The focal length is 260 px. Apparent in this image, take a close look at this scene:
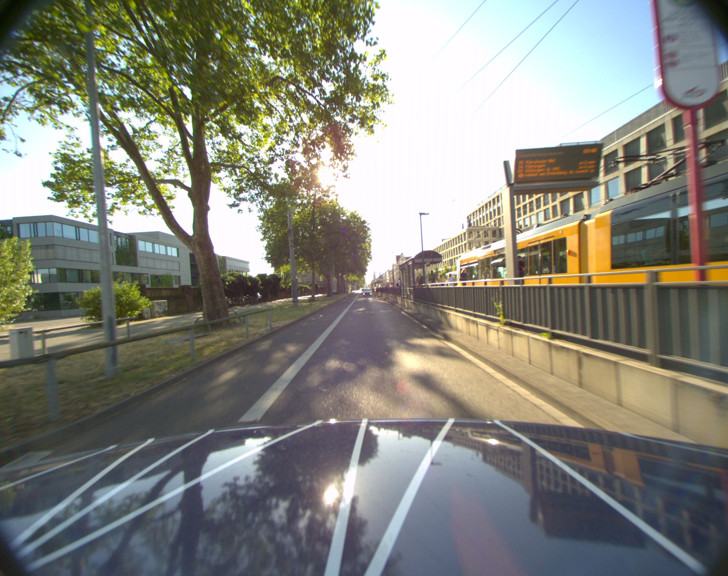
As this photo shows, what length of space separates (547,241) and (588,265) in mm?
2173

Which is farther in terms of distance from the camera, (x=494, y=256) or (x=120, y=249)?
(x=120, y=249)

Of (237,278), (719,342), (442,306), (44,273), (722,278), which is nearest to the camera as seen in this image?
(719,342)

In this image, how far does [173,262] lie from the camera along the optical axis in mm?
66962

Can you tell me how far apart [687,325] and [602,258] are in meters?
7.48

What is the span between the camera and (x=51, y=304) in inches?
2003

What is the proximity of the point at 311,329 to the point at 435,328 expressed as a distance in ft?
16.3

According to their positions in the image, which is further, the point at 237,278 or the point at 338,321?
the point at 237,278

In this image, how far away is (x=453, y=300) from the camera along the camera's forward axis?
8.23 metres

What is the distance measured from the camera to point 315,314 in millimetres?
16585

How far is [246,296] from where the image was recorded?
34925 mm

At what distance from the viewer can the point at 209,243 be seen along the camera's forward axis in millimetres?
10130

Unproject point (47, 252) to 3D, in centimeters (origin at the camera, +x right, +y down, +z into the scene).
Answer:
(-5169, -625, 4162)

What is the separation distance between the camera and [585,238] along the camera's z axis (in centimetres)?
864

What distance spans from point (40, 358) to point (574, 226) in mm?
17071

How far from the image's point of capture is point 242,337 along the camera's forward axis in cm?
896

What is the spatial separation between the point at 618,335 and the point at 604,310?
31cm

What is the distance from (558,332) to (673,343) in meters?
1.40

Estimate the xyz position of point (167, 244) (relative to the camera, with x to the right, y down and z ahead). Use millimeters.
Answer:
(-50583, -11851, 65338)

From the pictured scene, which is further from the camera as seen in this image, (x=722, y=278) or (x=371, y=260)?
(x=371, y=260)

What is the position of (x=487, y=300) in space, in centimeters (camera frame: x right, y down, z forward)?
(281, 22, 590)

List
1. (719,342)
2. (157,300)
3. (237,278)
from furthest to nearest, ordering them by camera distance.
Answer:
(237,278) → (157,300) → (719,342)

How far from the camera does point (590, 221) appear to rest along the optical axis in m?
8.60
